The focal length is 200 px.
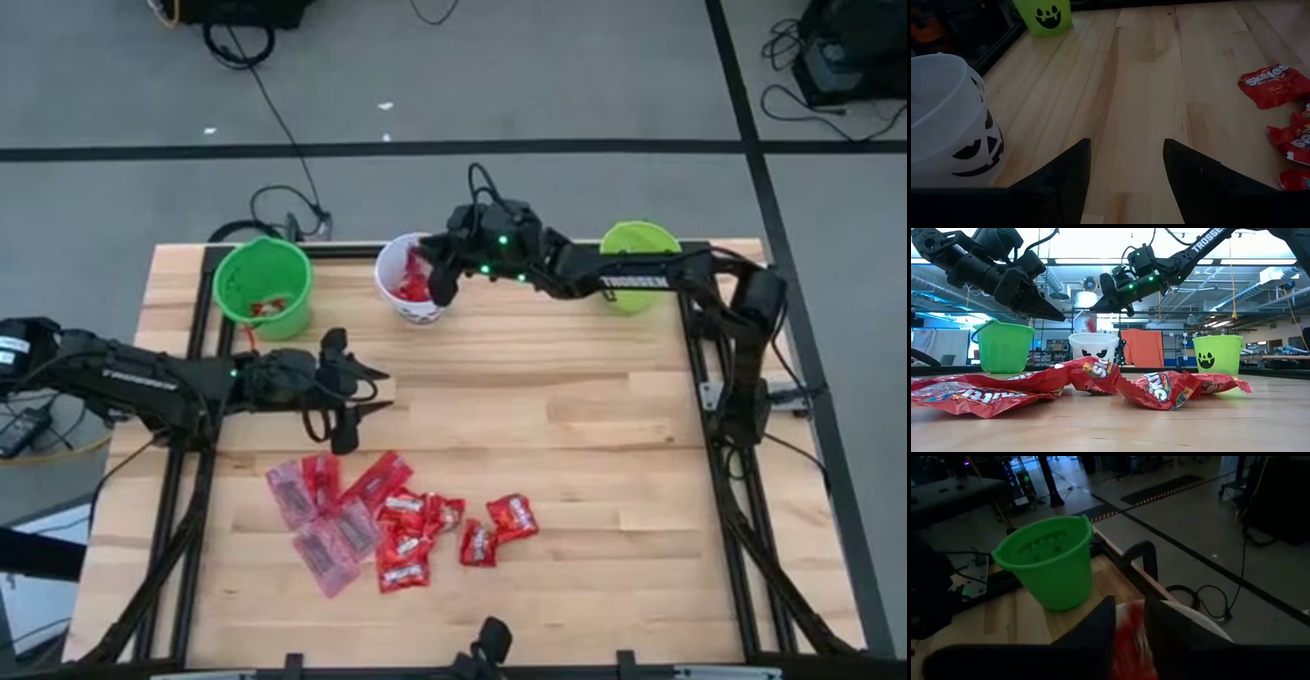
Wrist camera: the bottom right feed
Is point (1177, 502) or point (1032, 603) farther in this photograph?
point (1177, 502)

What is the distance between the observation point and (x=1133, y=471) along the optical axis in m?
4.24

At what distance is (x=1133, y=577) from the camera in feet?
1.35

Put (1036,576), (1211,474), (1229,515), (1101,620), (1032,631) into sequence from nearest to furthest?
(1101,620)
(1036,576)
(1032,631)
(1229,515)
(1211,474)

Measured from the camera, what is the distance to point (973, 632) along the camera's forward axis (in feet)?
1.25

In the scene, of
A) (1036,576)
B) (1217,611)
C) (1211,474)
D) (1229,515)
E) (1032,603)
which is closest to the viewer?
(1036,576)

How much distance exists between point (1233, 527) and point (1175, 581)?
3.260ft

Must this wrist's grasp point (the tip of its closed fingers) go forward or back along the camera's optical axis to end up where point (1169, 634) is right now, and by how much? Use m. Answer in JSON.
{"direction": "back", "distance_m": 0.037}

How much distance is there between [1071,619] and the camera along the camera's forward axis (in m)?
0.36

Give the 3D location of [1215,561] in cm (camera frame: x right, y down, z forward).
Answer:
(86.0, -6.7, 167.7)

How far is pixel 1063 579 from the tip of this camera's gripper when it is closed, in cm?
22.8

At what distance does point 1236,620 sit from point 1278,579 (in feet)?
1.69

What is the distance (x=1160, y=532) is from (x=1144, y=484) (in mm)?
1707

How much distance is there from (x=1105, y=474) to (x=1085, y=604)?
4521 millimetres

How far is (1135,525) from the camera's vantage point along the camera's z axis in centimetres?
239.1

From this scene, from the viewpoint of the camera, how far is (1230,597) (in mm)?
1363

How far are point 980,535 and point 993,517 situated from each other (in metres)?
0.67

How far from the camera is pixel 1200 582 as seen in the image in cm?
152.0

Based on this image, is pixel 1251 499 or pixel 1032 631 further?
pixel 1251 499

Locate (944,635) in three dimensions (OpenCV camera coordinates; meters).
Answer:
(-0.320, 0.128, 0.384)

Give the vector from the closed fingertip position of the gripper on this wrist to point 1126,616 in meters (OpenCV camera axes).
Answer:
(0.005, 0.032, 0.107)

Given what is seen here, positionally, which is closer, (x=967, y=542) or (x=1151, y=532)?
(x=1151, y=532)

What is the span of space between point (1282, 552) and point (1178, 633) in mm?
2060

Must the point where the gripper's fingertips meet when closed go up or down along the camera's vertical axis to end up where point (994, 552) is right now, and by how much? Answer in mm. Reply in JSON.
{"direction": "up", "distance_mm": 46}

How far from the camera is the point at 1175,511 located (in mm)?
2525

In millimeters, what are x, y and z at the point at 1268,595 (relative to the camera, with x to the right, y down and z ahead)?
(1039, 170, 1332)

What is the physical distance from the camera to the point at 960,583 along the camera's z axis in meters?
0.47
